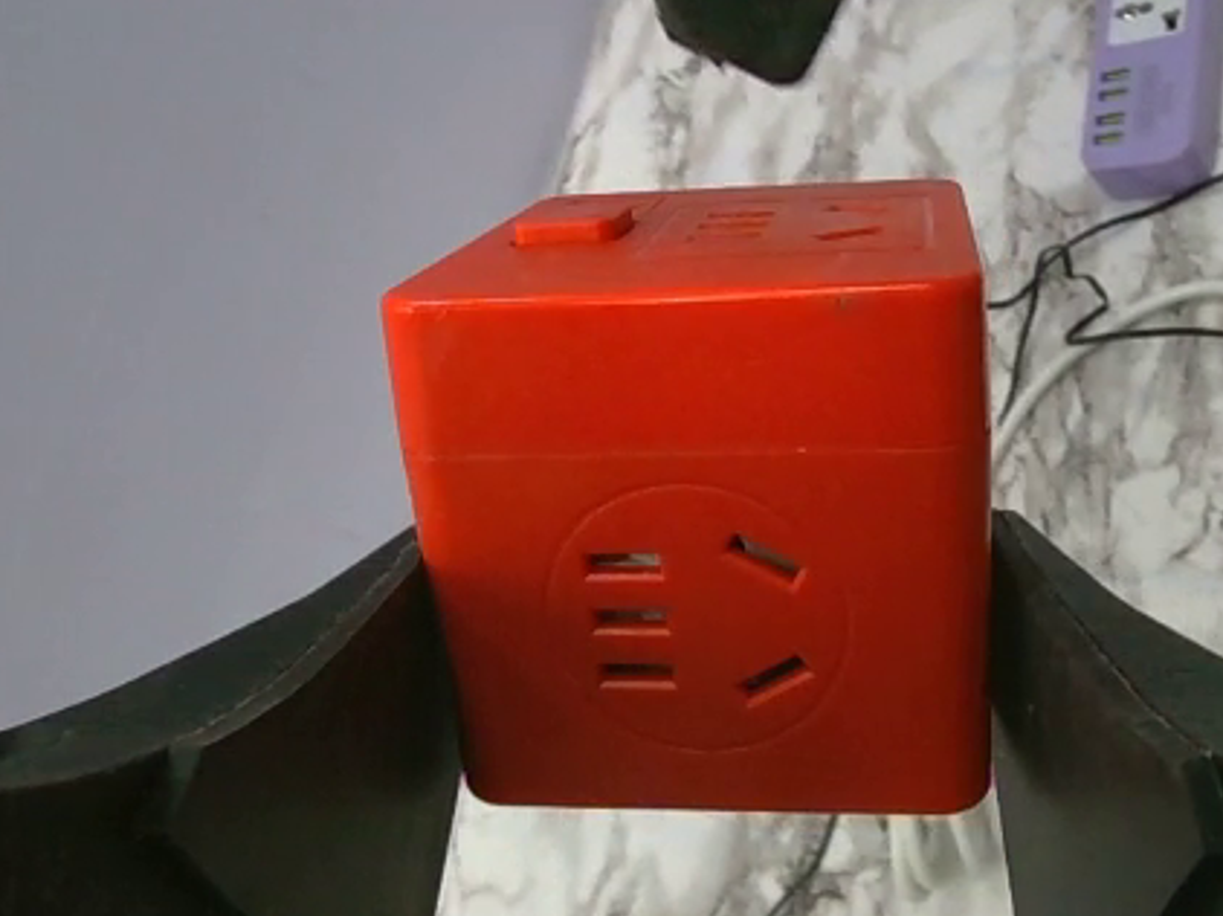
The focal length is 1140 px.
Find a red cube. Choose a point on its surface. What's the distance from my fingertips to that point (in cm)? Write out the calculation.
Where the fingertips would meet: pixel (728, 537), depth ~ 14.9 cm
Red cube: pixel (696, 410), depth ~ 10.8 cm
Ahead = object depth - fingertip depth = 10.8 - 14.9 = -4.1 cm
Right of the fingertips ~ -0.1 cm
Down from the fingertips ~ -1.7 cm
Distance = sqrt(ahead**2 + right**2 + down**2) = sqrt((-4.1)**2 + (-0.1)**2 + (-1.7)**2) = 4.4 cm
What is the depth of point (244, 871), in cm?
8.0
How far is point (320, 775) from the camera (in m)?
0.093
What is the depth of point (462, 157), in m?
0.732
